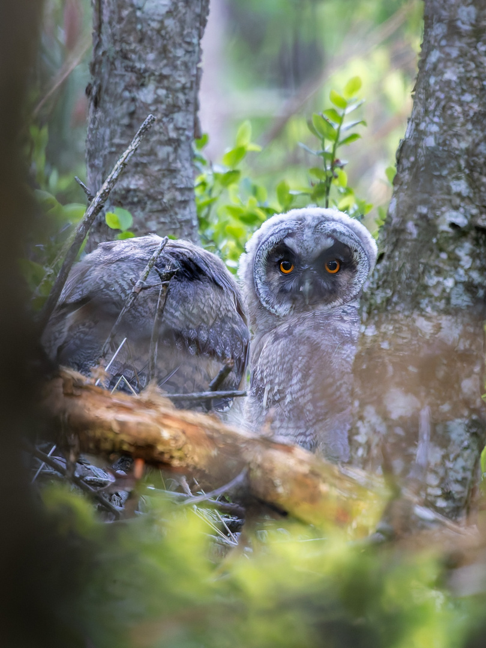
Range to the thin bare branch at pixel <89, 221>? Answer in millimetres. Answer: 684 millimetres
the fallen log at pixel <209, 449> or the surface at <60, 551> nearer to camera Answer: The surface at <60, 551>
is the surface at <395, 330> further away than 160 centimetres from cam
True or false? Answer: False
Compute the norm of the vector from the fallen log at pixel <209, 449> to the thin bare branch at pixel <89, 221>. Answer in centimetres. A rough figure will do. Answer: 19 centimetres
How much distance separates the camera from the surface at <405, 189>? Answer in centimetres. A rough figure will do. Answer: 69 centimetres
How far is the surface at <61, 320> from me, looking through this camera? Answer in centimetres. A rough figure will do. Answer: 88 centimetres
